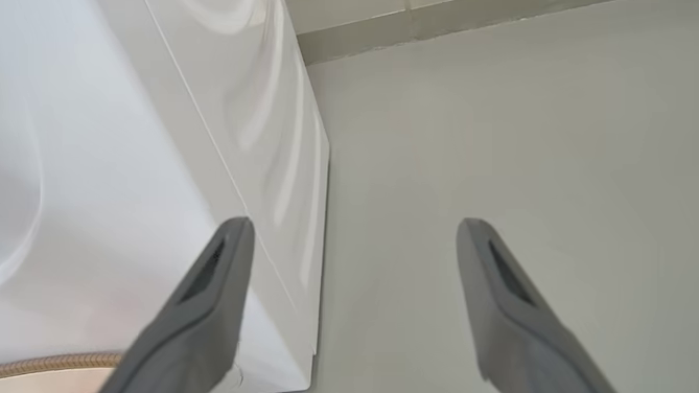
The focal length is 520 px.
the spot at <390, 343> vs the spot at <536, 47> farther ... The spot at <536, 47>
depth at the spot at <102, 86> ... 28.4 cm
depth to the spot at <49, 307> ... 43.8 cm
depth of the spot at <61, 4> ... 25.1 cm
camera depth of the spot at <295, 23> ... 104.2 cm
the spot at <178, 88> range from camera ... 32.6 cm
